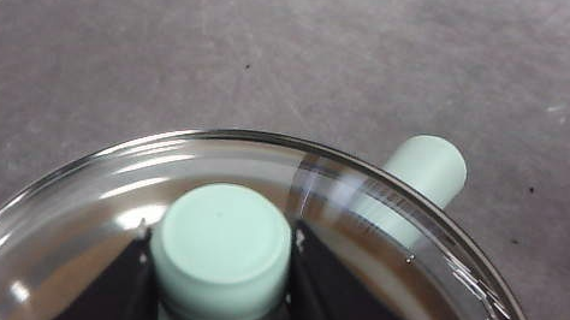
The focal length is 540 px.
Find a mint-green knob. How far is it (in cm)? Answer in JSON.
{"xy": [220, 243], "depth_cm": 10.3}
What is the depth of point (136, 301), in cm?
9.0
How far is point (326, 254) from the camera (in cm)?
10.2
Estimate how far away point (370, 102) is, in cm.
45.7
